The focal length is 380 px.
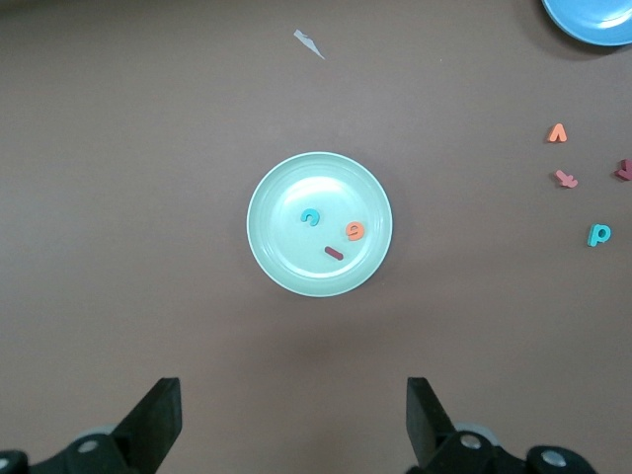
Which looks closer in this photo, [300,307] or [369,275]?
[369,275]

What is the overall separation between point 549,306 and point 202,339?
50.9 cm

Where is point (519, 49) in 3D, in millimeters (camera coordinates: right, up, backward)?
(272, 260, -514)

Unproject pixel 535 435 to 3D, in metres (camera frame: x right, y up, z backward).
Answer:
(0.326, -0.293, -0.571)

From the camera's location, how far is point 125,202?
0.549 meters

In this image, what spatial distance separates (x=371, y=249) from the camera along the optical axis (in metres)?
0.533

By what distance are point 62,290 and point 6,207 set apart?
144 mm

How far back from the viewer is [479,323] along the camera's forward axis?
0.555 m

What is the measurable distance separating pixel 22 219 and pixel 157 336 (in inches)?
10.26

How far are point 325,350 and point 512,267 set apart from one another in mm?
295

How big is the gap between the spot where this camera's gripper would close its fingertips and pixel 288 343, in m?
0.412

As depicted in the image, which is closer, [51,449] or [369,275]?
[369,275]

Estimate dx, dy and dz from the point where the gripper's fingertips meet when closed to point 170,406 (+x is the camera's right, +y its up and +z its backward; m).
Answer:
(-0.044, 0.001, 0.024)

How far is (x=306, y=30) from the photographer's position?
1.701 feet

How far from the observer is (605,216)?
1.751 feet

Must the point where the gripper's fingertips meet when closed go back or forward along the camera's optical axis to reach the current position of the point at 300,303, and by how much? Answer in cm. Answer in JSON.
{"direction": "forward", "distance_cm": 39.4}

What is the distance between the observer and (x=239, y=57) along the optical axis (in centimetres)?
52.5

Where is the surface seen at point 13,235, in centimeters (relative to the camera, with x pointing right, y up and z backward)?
(-45.1, 0.9, -55.9)

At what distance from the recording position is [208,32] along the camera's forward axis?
1.713ft

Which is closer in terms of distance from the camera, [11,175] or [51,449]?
[11,175]

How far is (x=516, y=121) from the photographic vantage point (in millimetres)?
524

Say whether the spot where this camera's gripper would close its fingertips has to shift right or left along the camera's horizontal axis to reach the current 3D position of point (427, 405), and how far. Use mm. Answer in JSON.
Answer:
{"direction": "right", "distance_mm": 46}

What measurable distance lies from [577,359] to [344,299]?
35.4 cm

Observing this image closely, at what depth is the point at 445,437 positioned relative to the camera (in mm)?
111

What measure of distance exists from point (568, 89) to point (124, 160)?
0.625 m
